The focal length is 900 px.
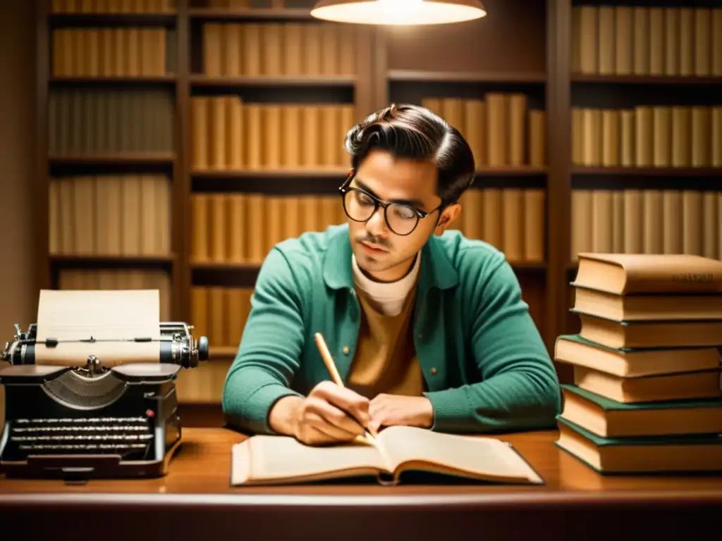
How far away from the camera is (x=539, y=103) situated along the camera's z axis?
381 centimetres

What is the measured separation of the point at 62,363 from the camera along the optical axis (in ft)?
4.48

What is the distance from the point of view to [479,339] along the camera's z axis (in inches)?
74.3

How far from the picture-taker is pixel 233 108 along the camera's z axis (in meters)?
3.54

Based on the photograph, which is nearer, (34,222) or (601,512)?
(601,512)

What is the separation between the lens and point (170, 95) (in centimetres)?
356

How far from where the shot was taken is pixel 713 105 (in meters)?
3.82

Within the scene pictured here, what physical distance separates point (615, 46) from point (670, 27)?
0.22 meters

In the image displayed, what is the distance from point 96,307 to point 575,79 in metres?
2.62

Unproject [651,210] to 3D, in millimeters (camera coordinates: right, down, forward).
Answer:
(1159, -240, 3578)

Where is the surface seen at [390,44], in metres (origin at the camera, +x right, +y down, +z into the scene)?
(0.12, -0.95, 3.78)

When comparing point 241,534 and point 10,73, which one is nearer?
point 241,534

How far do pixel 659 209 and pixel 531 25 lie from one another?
0.95 metres

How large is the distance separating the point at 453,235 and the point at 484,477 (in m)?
0.94

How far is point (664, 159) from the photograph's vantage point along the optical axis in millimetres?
3584

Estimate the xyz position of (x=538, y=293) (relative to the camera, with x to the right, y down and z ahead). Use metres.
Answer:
(0.73, 0.09, 3.70)

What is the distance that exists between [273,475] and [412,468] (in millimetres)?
190

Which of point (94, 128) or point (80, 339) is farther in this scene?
point (94, 128)

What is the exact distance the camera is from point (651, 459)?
1299 millimetres

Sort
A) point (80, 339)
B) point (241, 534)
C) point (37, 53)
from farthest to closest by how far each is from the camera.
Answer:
1. point (37, 53)
2. point (80, 339)
3. point (241, 534)

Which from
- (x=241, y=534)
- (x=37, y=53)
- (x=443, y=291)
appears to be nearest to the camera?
(x=241, y=534)

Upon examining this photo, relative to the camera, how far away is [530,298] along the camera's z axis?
3.70 meters

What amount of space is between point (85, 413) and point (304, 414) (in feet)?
1.07
